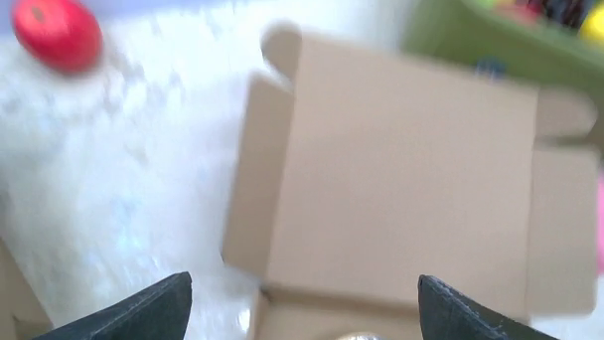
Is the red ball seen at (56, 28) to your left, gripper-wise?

Yes

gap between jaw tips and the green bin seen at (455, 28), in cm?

Around 35.5 cm to the green bin seen at (455, 28).

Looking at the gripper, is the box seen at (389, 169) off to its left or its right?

The answer is right.

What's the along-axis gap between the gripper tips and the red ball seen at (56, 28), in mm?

314 mm forward.

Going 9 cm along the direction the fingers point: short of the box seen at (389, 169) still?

Yes

